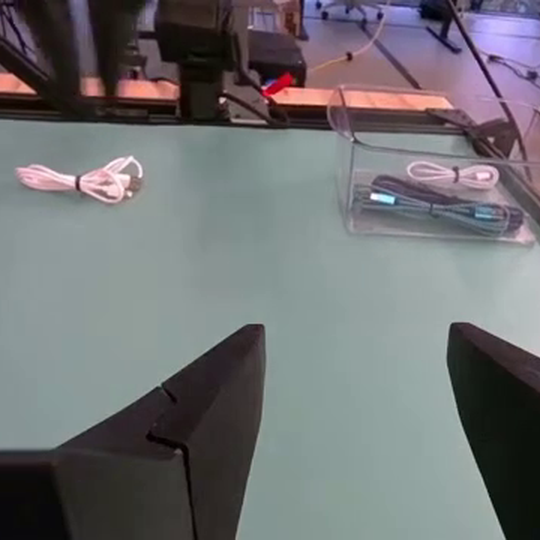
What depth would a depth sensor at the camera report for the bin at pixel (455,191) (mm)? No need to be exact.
456 mm, roughly.
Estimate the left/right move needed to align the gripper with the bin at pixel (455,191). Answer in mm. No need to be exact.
112 mm right, roughly.
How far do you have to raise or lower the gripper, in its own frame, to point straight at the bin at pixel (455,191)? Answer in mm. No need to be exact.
The gripper should go 40 mm down.
